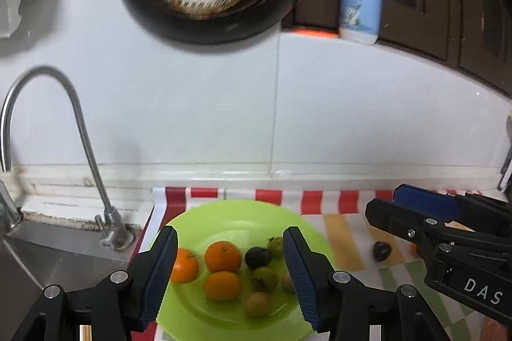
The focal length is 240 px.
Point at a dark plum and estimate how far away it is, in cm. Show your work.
Pixel: (258, 257)
Edge pixels: (245, 261), (272, 252)
Apparent size = sqrt((272 - 245)**2 + (261 - 252)**2) = 28 px
Physical size ~ 3.1 cm
Distance from the camera = focal length * physical size / apparent size = 240 * 3.1 / 28 = 26.6 cm
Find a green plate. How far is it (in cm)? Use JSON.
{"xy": [233, 339], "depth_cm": 18.2}
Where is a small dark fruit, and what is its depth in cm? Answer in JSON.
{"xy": [381, 251], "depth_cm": 25.1}
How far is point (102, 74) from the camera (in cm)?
27.9
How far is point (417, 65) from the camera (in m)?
0.25
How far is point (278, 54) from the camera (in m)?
0.27
